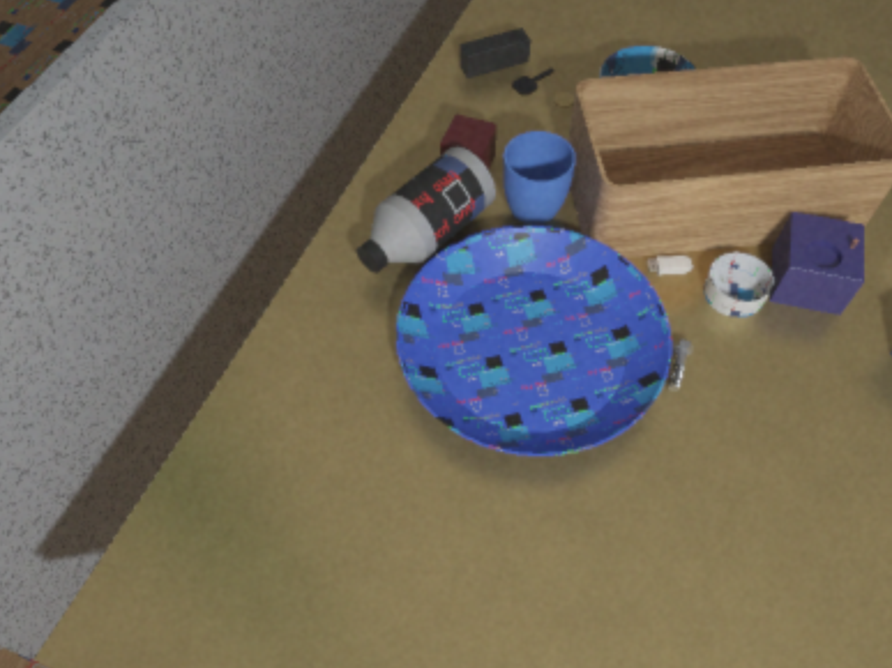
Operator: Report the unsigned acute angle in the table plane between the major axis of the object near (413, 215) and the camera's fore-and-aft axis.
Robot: roughly 44 degrees
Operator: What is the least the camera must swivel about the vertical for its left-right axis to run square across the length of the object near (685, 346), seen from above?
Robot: roughly 21 degrees
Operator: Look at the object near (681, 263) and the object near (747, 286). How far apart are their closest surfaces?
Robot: roughly 0.7 in
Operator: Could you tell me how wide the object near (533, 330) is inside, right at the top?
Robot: roughly 9.5 in
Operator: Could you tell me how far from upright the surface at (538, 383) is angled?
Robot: roughly 90 degrees
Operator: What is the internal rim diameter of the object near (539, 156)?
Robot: roughly 2.5 in
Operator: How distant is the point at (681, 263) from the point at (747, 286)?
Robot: roughly 2.6 in
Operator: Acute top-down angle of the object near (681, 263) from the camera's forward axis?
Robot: roughly 88 degrees
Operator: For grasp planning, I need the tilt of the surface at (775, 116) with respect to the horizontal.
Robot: roughly 90 degrees
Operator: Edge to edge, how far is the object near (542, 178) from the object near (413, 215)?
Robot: roughly 0.4 in
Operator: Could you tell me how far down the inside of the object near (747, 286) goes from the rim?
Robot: roughly 0.9 in
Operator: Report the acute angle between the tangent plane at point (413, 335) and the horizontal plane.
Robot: roughly 40 degrees
